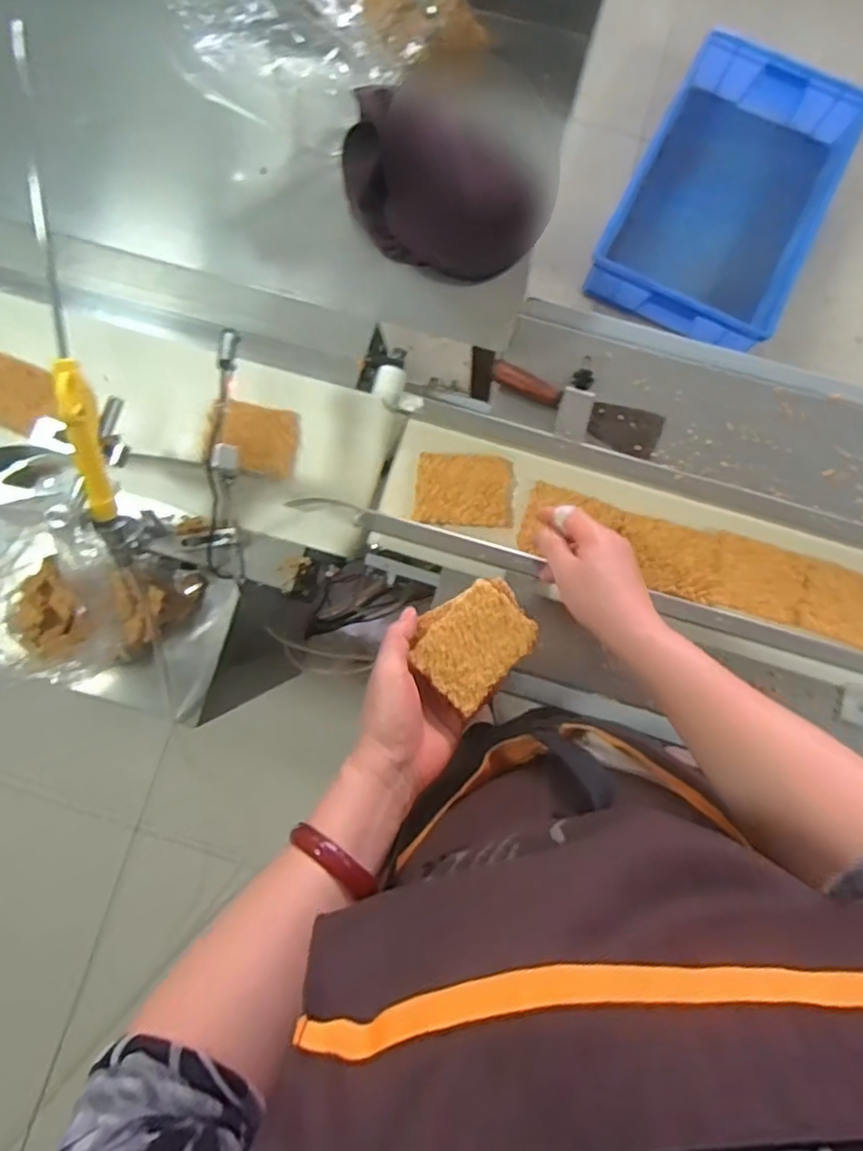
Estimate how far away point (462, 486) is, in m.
0.620
